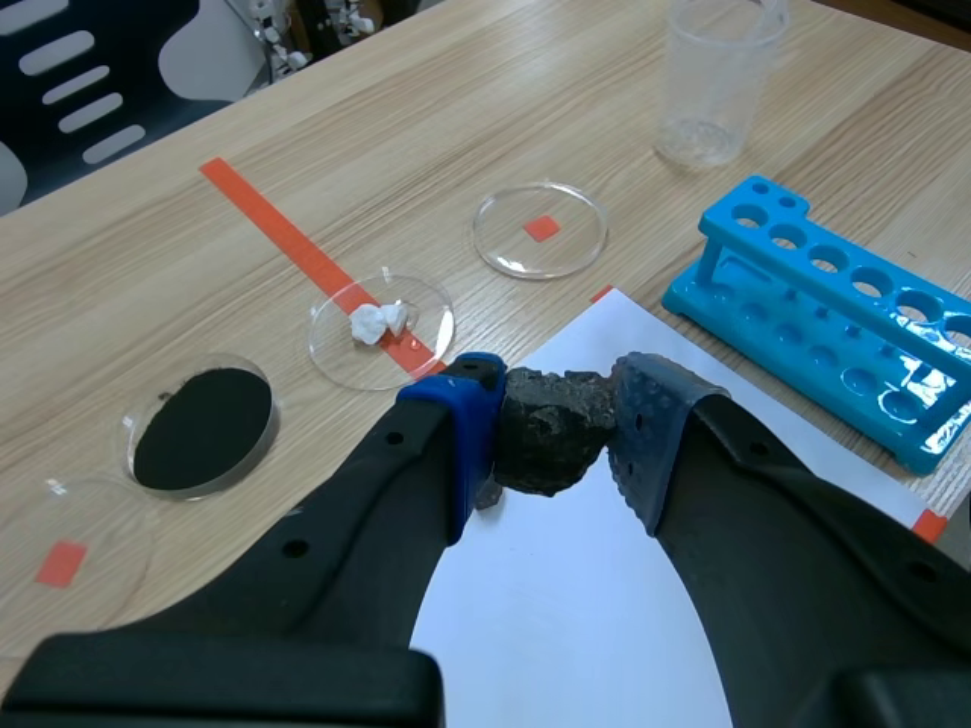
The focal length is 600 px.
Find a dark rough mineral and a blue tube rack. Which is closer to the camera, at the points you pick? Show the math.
Dark rough mineral: pixel (557, 423), depth: about 14.2 cm
Blue tube rack: pixel (780, 314), depth: about 33.7 cm
Depths: 14.2 < 33.7
Closer: dark rough mineral
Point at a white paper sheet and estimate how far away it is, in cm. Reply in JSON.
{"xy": [557, 621], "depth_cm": 26.8}
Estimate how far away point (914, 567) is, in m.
0.073
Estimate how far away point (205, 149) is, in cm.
48.8
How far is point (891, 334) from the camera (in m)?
0.263
